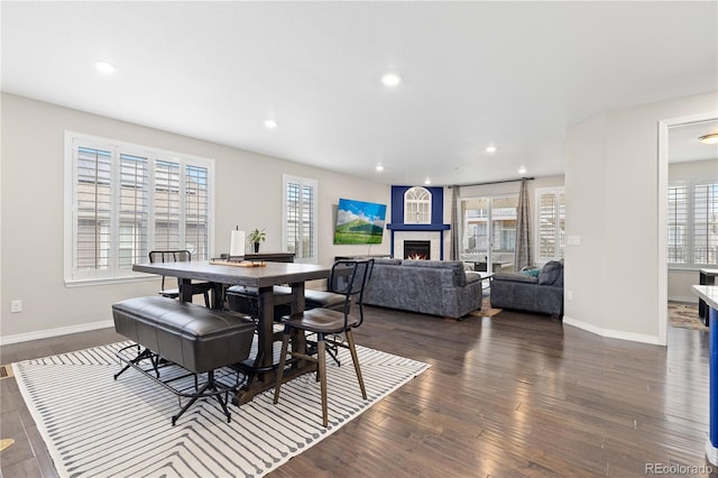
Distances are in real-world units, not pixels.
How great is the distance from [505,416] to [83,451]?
2.44 meters

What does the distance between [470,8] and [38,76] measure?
3868mm

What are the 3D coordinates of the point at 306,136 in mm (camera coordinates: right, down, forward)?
(-778, -1531, 4941)

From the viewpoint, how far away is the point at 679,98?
3.53 meters

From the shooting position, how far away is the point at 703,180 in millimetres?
6031

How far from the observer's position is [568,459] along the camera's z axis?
172cm

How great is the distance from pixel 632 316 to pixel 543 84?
2.79m

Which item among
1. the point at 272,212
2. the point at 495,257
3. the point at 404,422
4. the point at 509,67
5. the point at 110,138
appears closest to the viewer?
the point at 404,422

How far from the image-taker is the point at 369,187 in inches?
343

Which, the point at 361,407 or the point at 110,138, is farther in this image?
the point at 110,138

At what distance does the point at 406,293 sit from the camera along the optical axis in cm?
507

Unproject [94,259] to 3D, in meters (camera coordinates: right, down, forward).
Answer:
(-3.26, 0.26, 4.09)

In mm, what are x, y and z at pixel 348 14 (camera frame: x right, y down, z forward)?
(-71, -1489, 2193)

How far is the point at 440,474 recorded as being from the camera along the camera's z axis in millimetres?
1605

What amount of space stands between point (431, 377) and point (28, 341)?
4254 mm

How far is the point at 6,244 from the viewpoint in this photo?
3.50 m

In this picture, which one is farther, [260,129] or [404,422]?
[260,129]

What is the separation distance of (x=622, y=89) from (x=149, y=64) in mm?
4458

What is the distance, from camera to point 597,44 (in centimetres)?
252

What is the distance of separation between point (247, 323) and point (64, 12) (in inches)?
95.4

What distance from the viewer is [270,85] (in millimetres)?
3277

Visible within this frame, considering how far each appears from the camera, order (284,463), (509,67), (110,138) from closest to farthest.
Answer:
(284,463) → (509,67) → (110,138)

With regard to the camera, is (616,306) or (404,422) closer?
(404,422)
